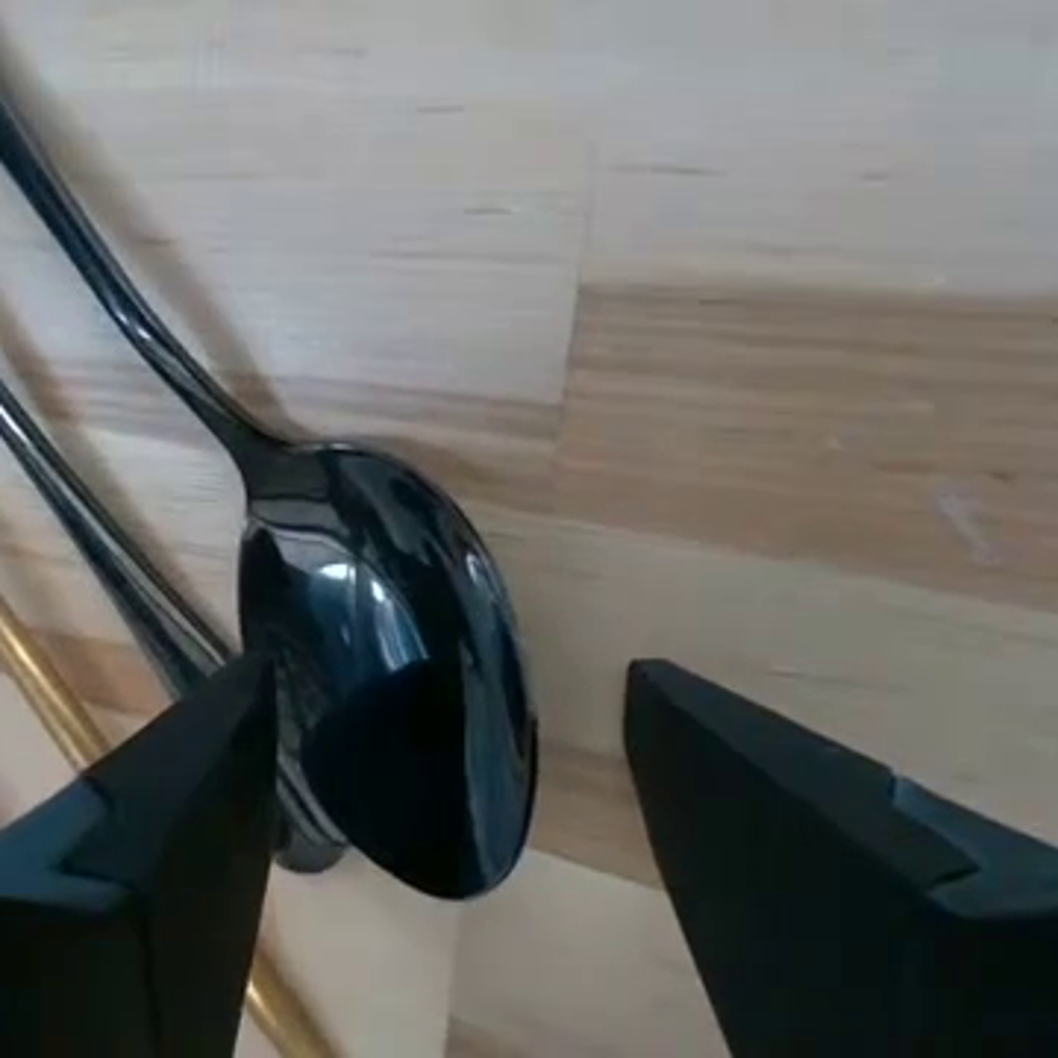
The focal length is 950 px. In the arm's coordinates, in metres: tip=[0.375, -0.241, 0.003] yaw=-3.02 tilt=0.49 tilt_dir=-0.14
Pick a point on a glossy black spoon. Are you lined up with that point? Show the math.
Glossy black spoon: pixel (374, 601)
Spot straight below the gripper: (481, 688)
Gap right in the picture ≈ -0.010 m
Gap up in the picture ≈ 0.011 m
Picture right, in the arm's axes = (cos(yaw), sin(yaw)) = (cos(-3.02), sin(-3.02)) = (-0.993, -0.121)
Picture up, in the arm's axes = (-sin(yaw), cos(yaw)) = (0.121, -0.993)
Move = gap right × picture right + gap up × picture up = -0.010 × (-0.993, -0.121) + 0.011 × (0.121, -0.993) = (0.011, -0.010) m
New position = tip + move = (0.375, -0.241) + (0.011, -0.010) = (0.386, -0.251) m
Length of the move = √(0.011² + (-0.010)²) = 0.015 m
Lined up (within 0.02 m)? 0.015 < 0.02, so yes
